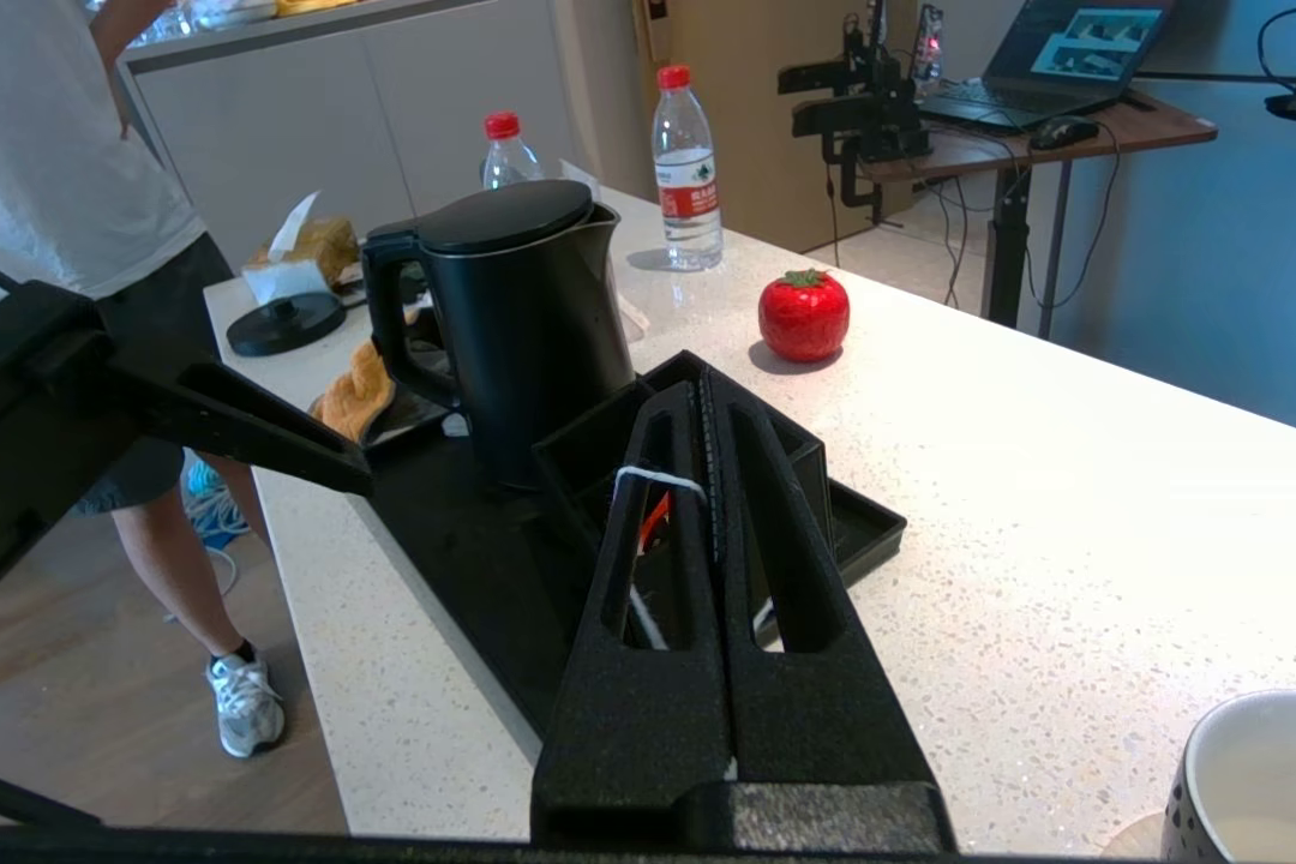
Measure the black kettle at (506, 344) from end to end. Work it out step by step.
True size ≈ 21.0 cm
Edges: (483, 192), (528, 489)
Size in the image = √((528 − 483)² + (489 − 192)²) = 300 px
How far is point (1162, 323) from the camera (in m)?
1.435
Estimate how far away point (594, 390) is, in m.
0.547
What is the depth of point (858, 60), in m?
1.545
